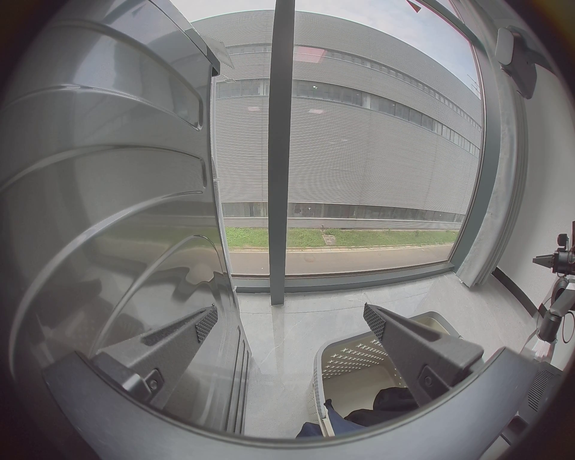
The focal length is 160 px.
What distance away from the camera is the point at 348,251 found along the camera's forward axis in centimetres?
82.0

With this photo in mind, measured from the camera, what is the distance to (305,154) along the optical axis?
1.954ft

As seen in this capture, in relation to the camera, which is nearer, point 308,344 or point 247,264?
point 308,344

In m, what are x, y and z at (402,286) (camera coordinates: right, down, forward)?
(0.739, 0.365, 0.822)

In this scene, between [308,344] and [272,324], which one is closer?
[308,344]

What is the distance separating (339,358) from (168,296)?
0.408 meters

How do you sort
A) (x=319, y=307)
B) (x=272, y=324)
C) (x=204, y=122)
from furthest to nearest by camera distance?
(x=319, y=307), (x=272, y=324), (x=204, y=122)

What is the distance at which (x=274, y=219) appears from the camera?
539mm

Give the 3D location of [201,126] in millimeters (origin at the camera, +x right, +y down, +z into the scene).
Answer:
(-114, -138, 168)

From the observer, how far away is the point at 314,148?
23.05 inches

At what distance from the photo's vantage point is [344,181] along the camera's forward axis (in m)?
0.651

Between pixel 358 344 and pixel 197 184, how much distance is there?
44.6 cm

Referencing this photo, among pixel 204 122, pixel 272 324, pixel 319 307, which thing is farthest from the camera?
pixel 319 307

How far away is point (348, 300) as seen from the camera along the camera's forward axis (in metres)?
0.763

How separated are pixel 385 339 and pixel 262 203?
61.3cm

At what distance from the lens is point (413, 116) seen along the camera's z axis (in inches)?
20.11

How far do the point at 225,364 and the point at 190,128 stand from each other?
1.271ft

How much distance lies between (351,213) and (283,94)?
0.579 metres

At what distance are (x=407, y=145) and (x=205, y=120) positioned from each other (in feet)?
2.772

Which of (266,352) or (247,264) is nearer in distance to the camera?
(266,352)

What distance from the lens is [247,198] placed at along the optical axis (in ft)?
2.067

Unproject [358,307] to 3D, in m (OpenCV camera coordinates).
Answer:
(0.372, 0.402, 0.714)

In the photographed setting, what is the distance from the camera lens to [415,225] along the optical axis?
0.779 m
